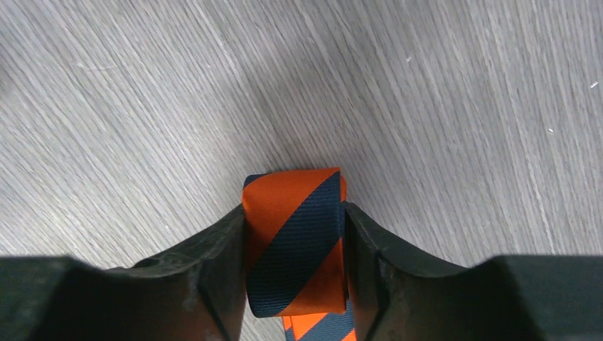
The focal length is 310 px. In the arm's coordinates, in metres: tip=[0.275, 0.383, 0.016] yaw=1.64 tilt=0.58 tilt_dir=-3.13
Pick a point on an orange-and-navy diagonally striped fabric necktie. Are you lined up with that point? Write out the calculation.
Orange-and-navy diagonally striped fabric necktie: at (291, 198)
Where the gripper would land: (296, 206)
Offset right in the picture: about -0.002 m
Offset up in the picture: about 0.016 m
Picture right, in the arm's axes = (cos(yaw), sin(yaw)) = (cos(1.64), sin(1.64)) = (-0.069, 0.998)
Picture up, in the arm's axes = (-sin(yaw), cos(yaw)) = (-0.998, -0.069)
Move = offset right * picture right + offset up * picture up = -0.002 * (-0.069, 0.998) + 0.016 * (-0.998, -0.069) = (-0.016, -0.003) m
Goal = tip + move = (0.275, 0.383) + (-0.016, -0.003) = (0.259, 0.380) m
Distance to move = sqrt((-0.016)^2 + (-0.003)^2) = 0.016 m
Lined up (within 0.02 m)? 0.016 < 0.02, so yes
